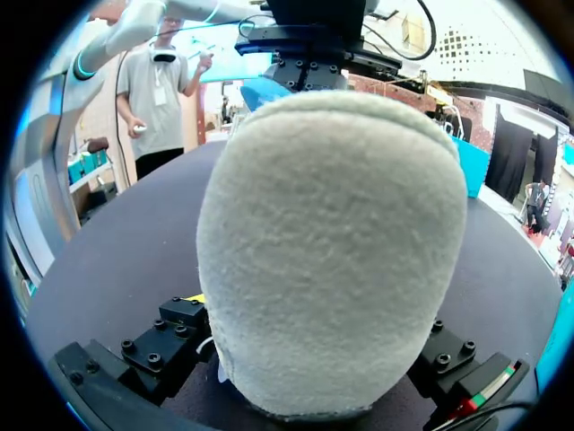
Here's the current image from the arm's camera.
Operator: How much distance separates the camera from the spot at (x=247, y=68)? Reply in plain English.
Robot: The camera sees the spot at (x=247, y=68) at a depth of 41.6 inches.
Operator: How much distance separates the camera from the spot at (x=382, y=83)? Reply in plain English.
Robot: The camera sees the spot at (x=382, y=83) at a depth of 178.5 inches.
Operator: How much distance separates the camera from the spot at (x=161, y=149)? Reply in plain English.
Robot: The camera sees the spot at (x=161, y=149) at a depth of 29.8 inches.
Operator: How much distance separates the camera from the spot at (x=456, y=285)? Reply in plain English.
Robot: The camera sees the spot at (x=456, y=285) at a depth of 5.2 inches.
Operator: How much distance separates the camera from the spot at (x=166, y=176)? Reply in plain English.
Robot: The camera sees the spot at (x=166, y=176) at a depth of 14.5 inches.
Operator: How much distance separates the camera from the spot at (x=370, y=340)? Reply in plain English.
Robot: The camera sees the spot at (x=370, y=340) at a depth of 1.5 inches.
